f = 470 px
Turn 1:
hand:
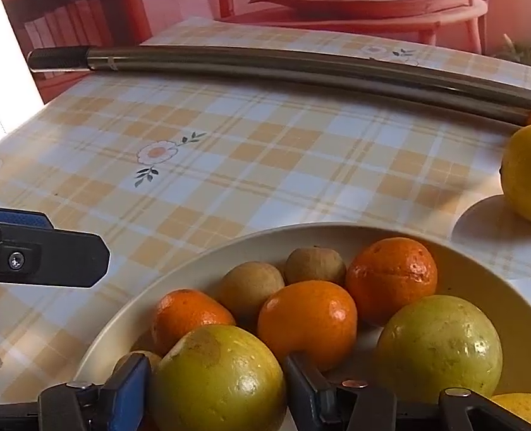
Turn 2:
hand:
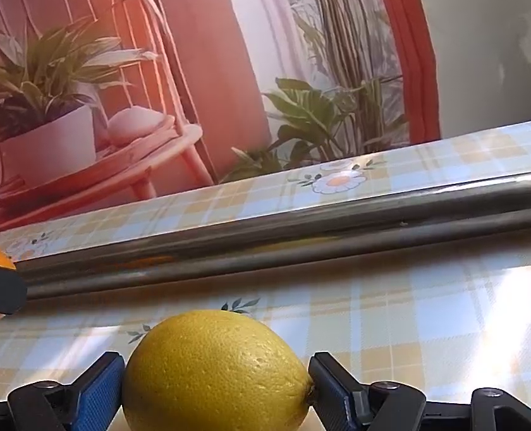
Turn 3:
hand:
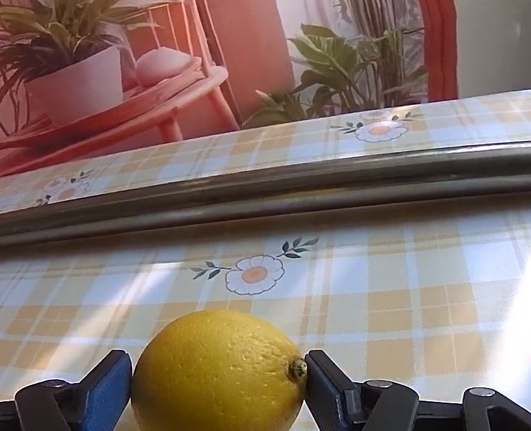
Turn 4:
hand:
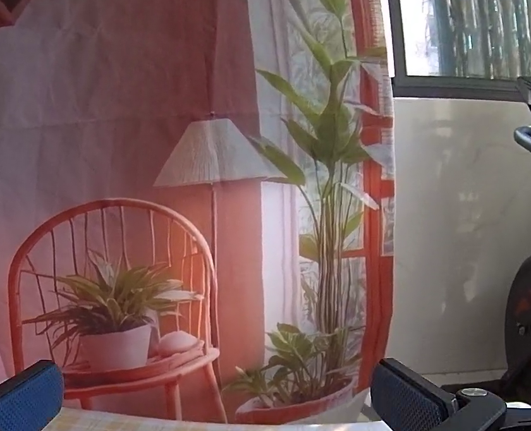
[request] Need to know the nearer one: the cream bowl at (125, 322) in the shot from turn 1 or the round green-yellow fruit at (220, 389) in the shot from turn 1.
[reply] round green-yellow fruit
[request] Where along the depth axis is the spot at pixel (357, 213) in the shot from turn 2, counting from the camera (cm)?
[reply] 23.3
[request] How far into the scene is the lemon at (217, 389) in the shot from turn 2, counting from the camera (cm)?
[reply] 11.6
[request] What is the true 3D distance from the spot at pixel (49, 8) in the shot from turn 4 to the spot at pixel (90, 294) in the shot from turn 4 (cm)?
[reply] 52.6
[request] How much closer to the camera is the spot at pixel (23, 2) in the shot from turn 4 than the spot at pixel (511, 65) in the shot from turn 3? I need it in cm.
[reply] 50.0
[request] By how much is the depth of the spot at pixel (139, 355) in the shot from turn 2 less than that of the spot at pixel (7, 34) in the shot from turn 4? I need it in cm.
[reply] 55.0
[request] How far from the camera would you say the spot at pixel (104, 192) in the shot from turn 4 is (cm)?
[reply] 80.4
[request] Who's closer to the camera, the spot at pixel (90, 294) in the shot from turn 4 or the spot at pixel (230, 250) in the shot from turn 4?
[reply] spot at pixel (90, 294) in the shot from turn 4
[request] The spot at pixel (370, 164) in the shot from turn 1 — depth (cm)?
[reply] 29.8
